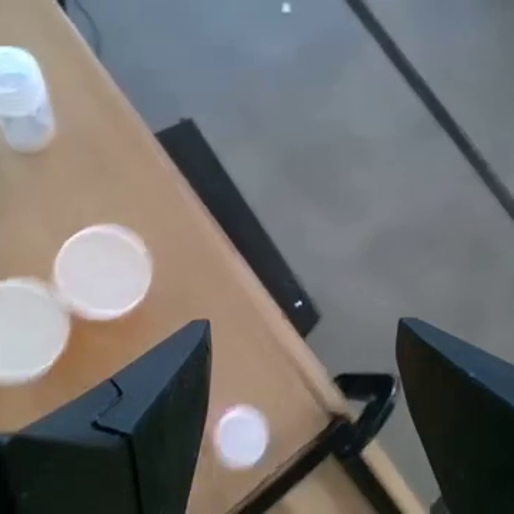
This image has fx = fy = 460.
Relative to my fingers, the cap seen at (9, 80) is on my left.
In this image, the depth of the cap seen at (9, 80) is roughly 0.233 m.
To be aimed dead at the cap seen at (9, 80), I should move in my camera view up.
